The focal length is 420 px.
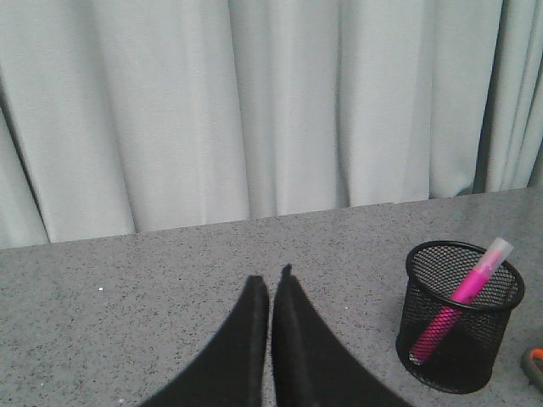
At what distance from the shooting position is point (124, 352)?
0.391 m

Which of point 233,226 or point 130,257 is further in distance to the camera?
point 233,226

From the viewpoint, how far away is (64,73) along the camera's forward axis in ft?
1.505

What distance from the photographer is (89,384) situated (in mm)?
361

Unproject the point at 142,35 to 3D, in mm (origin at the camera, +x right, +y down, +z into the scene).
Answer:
(-148, -172, 479)

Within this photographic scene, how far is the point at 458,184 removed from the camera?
0.699 metres

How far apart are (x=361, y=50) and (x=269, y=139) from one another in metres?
0.164

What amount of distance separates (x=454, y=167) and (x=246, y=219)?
1.146 ft

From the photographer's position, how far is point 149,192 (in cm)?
56.9

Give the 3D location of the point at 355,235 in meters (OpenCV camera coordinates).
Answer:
(0.113, 0.066, 0.565)

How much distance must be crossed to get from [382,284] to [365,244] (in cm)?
7.8

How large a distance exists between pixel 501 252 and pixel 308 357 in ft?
1.049

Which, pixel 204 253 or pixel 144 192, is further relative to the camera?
pixel 144 192

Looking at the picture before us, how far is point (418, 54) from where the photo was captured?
52.4 centimetres

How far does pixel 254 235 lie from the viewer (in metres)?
0.565

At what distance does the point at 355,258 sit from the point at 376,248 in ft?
0.117

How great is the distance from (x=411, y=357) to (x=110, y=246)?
37.9 centimetres

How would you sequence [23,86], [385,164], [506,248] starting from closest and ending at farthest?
[506,248], [23,86], [385,164]

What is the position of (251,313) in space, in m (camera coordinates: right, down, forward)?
(-0.004, 0.027, 0.089)

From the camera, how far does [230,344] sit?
0.254 ft

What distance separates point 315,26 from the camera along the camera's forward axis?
20.23 inches

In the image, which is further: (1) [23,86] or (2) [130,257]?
(2) [130,257]

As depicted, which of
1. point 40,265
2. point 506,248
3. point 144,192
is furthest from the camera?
point 144,192
